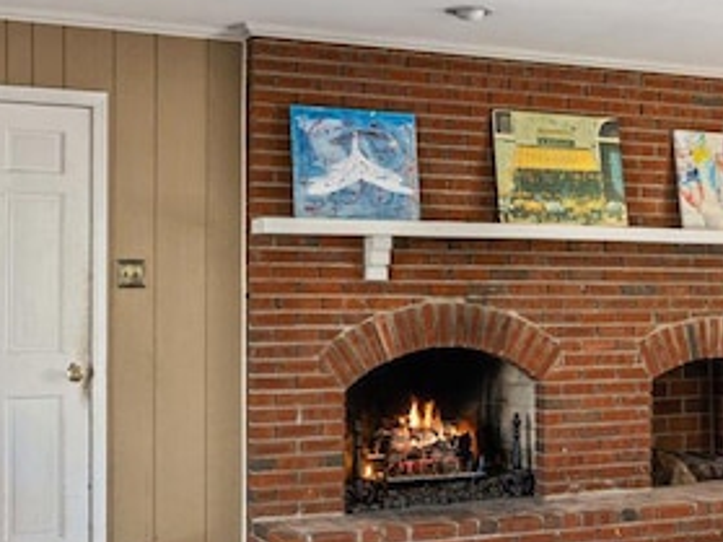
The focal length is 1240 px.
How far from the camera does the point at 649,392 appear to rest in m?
6.05

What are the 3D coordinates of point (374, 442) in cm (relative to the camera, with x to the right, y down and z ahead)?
(6, 81, 591)

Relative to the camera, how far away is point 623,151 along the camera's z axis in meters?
6.01

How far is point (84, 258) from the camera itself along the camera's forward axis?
530 cm

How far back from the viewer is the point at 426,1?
16.1 feet

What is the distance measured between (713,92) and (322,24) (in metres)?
2.12

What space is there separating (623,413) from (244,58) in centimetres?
243

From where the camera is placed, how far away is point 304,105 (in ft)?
18.1

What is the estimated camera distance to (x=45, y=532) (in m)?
5.22

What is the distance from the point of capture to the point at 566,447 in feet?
19.1

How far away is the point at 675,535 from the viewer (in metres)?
5.52

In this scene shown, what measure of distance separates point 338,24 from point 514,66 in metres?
0.95

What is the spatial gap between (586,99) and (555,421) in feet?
5.11

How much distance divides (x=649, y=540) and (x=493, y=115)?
2092mm

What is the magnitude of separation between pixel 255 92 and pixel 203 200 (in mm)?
517

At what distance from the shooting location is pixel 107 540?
5.29m

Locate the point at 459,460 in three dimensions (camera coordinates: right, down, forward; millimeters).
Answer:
(480, 925, 6023)

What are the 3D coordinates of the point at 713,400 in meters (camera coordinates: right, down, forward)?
(1.95, 0.72, 6.69)
